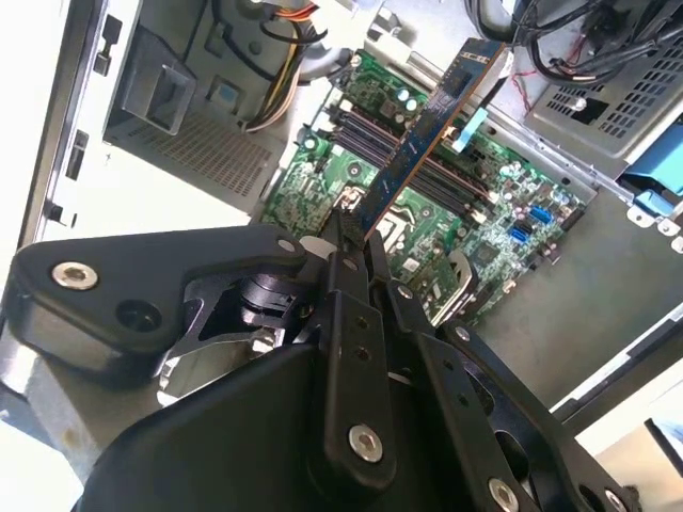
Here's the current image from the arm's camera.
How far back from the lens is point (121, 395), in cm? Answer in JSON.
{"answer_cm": 6}

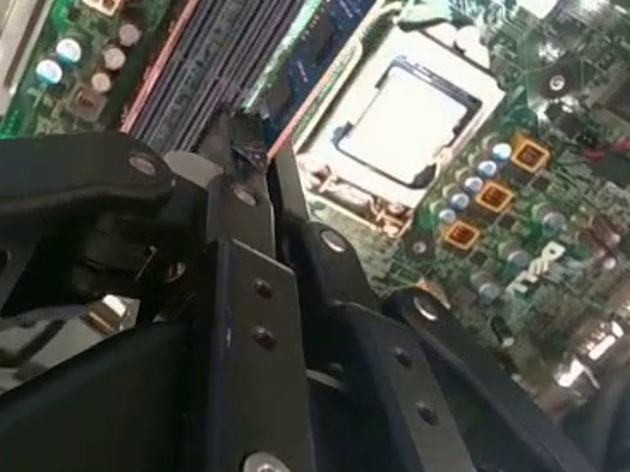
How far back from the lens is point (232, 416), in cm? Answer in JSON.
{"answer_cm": 7}

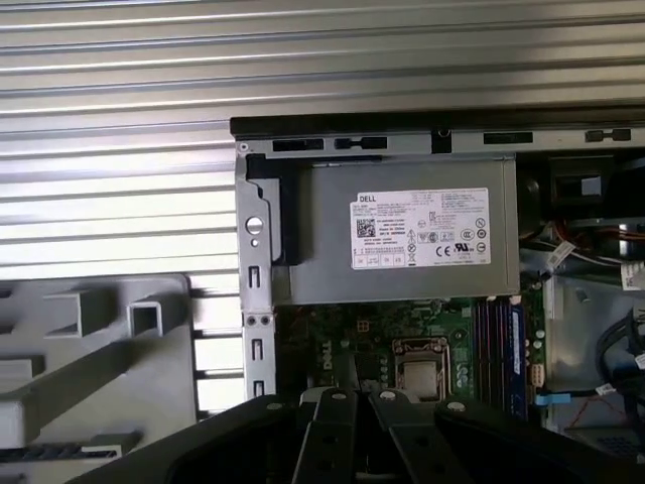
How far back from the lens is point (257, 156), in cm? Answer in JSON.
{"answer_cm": 21}

